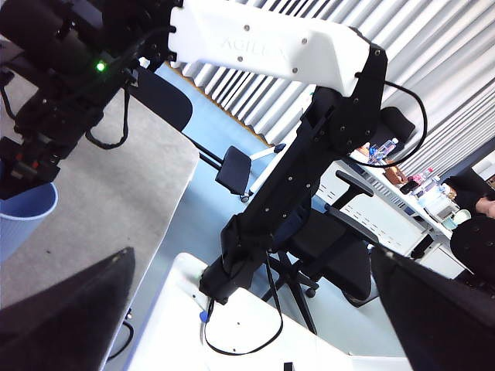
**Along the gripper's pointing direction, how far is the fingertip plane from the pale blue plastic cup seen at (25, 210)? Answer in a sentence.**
The gripper's remaining advance to be level with the pale blue plastic cup seen at (25, 210) is 25.7 centimetres.

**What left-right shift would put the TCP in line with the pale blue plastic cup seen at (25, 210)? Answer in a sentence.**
Lining my fingers up with the pale blue plastic cup seen at (25, 210) takes a sideways move of 26.3 centimetres left.

